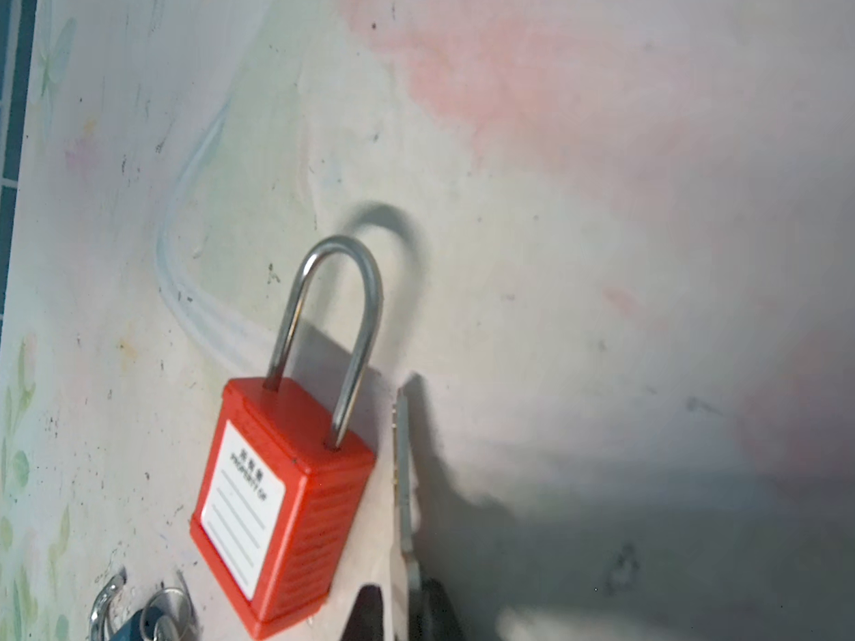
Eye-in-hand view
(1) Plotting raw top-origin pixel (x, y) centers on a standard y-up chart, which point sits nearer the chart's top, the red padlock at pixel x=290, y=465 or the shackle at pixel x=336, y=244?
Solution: The red padlock
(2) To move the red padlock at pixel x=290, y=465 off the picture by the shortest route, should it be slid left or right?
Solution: Left
